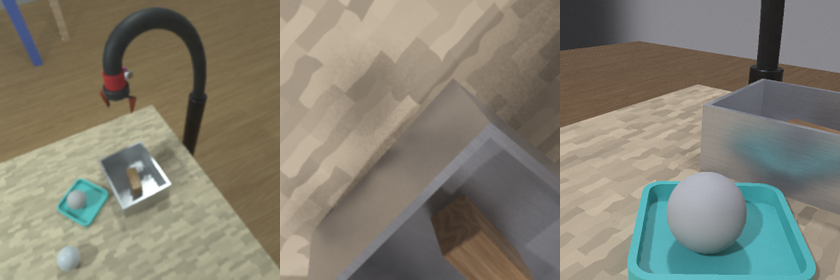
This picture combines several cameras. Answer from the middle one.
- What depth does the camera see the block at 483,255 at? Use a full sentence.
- In camera coordinates, the block at 483,255 has a depth of 32 centimetres.
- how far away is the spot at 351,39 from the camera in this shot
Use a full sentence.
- Seen from the camera, the spot at 351,39 lies at a depth of 28 centimetres.
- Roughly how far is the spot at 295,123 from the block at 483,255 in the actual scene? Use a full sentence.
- The distance separating the spot at 295,123 and the block at 483,255 is roughly 17 centimetres.
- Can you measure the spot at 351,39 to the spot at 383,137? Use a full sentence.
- Measured in 3D, the distance from the spot at 351,39 to the spot at 383,137 is 8 centimetres.
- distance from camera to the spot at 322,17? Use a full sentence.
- The camera is separated from the spot at 322,17 by 27 centimetres.
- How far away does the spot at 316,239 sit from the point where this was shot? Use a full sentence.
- The estimated depth of the spot at 316,239 from the camera is 33 centimetres.
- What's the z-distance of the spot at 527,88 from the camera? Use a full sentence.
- The spot at 527,88 is at a depth of 32 centimetres.
